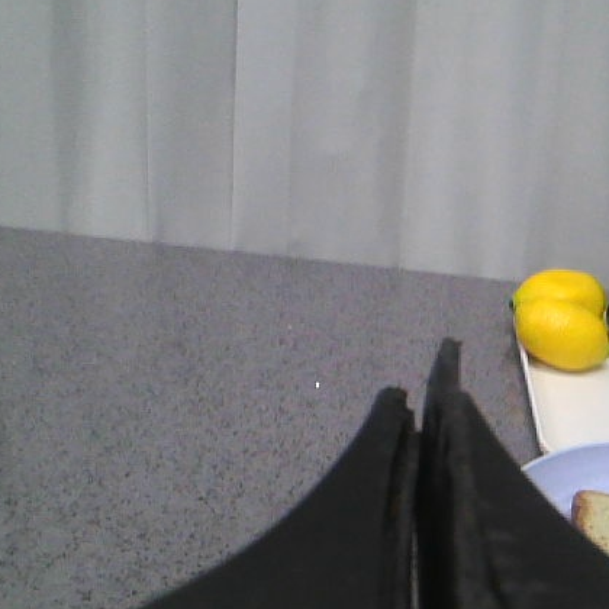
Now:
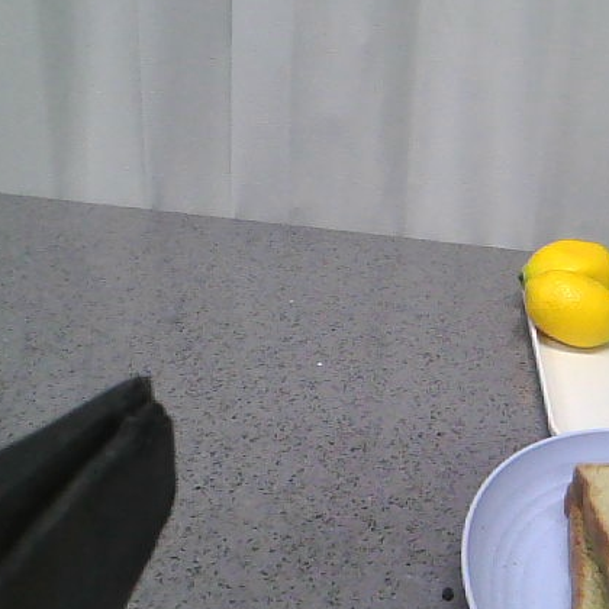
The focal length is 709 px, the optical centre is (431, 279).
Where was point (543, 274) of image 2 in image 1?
[532, 301]
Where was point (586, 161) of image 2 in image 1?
[573, 194]
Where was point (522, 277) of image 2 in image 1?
[513, 304]
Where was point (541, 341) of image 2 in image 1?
[531, 364]
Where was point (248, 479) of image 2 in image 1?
[249, 490]
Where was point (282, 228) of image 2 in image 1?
[280, 259]
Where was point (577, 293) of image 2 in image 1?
[565, 319]
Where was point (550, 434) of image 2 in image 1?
[541, 451]
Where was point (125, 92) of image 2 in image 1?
[131, 129]
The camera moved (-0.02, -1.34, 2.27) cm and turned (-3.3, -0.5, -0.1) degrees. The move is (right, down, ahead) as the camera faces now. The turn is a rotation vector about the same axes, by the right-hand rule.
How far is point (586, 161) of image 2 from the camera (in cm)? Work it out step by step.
Same point in image 1: (573, 194)
Lens distortion: small
Without the rotation = (573, 194) rotated by (3.3, 0.5, 0.1) degrees = (581, 152)
Shift in y = 152 − 161 = -9 px, too small to triangulate
Depth ≈ 71.8 cm
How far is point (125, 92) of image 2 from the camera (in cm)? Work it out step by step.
Same point in image 1: (131, 129)
Lens distortion: small
Without the rotation = (131, 129) rotated by (3.3, 0.5, 0.1) degrees = (134, 86)
Shift in x = 134 − 125 = 9 px, too small to triangulate
Depth ≈ 69.3 cm
